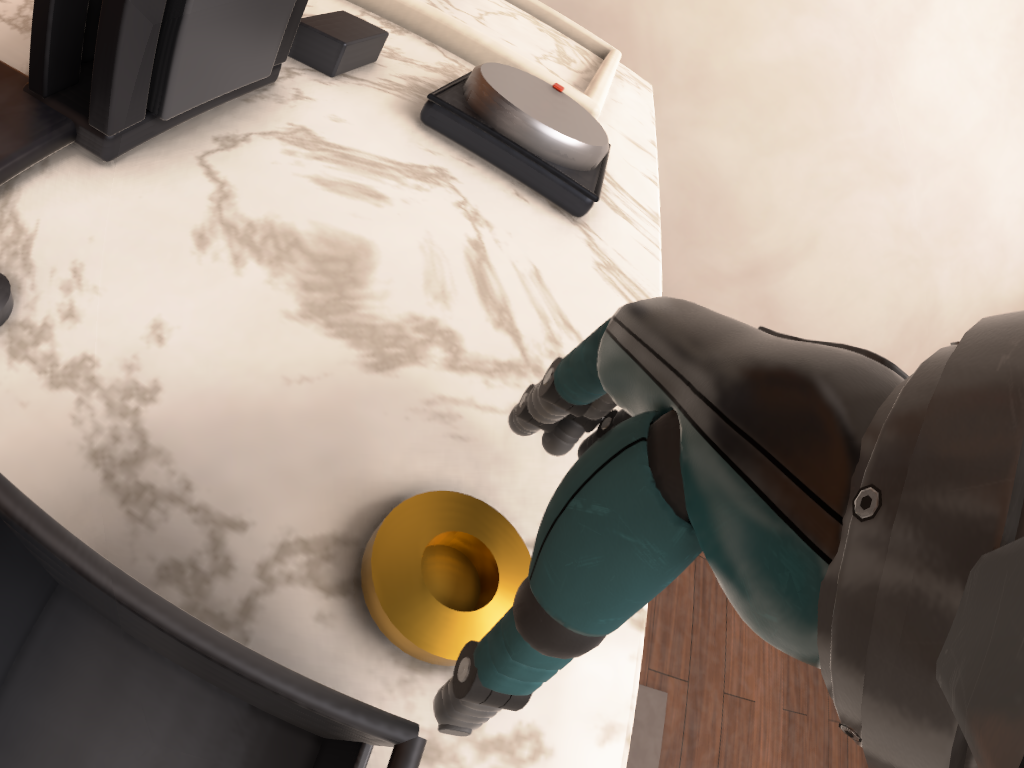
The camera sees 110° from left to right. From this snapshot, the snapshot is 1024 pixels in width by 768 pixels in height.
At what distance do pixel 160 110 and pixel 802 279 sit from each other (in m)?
1.968

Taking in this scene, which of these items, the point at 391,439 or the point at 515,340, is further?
the point at 515,340

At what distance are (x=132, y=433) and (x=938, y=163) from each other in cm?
207.5

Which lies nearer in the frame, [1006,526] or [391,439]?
[1006,526]

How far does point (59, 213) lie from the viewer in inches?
7.41

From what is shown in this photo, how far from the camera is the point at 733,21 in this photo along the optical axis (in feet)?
3.995

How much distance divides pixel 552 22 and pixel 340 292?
1.162 metres

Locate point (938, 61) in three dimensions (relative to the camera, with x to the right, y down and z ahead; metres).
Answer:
(1.336, -1.010, 1.060)

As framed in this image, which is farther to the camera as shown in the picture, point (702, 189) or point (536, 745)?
point (702, 189)

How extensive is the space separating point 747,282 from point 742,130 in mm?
571

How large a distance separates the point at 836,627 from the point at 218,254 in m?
0.273

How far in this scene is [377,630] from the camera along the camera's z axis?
17.3 centimetres

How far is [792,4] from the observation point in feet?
3.691

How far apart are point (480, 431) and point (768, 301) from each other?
187.4 centimetres

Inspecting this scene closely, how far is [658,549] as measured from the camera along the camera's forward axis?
0.086 metres

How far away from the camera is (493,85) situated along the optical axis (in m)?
0.406

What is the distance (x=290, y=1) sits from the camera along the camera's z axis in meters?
0.262

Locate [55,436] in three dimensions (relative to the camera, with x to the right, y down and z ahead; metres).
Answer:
(-0.168, 0.019, 0.144)

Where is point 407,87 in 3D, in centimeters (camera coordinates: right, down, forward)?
(-10.0, -28.5, 44.9)

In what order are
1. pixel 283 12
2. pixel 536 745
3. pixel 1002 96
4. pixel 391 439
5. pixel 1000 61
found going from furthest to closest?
pixel 1002 96, pixel 1000 61, pixel 283 12, pixel 391 439, pixel 536 745

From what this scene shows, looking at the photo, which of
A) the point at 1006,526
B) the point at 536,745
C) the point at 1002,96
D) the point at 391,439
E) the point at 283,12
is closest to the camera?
the point at 1006,526

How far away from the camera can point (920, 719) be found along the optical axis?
0.100 feet

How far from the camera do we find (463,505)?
8.14 inches
